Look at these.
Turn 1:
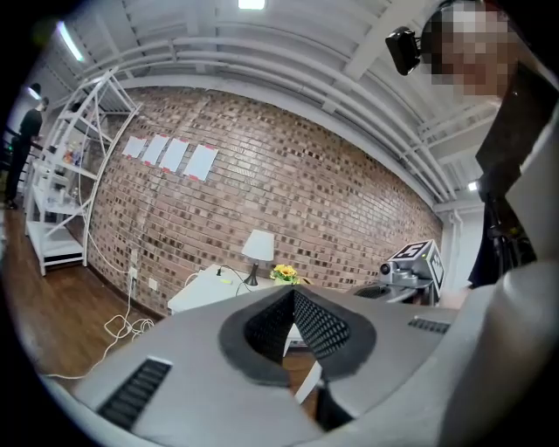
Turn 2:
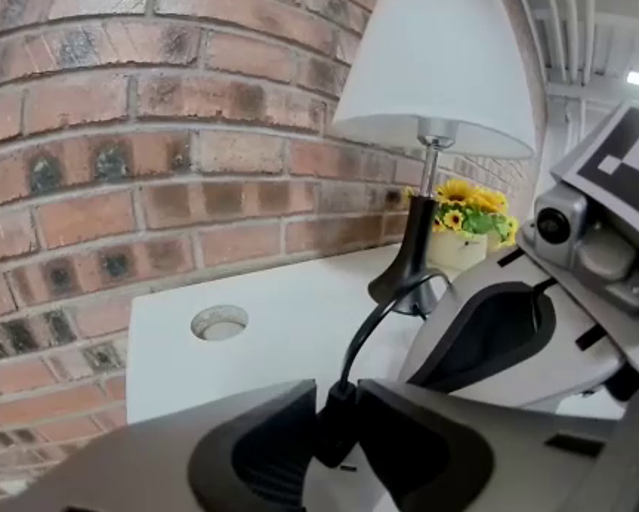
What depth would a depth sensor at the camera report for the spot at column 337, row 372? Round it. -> About 17 centimeters
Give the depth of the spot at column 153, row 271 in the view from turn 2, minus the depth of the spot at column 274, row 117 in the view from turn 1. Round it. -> -88 centimeters
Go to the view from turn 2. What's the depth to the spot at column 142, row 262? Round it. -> About 23 centimeters
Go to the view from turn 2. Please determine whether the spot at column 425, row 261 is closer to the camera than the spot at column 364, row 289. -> Yep
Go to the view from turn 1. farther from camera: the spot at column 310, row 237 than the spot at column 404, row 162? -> Nope
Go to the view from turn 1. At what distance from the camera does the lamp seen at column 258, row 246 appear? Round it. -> About 77 centimeters
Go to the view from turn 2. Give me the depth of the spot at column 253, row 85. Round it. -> About 23 centimeters
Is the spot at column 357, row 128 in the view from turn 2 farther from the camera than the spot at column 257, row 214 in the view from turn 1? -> Nope
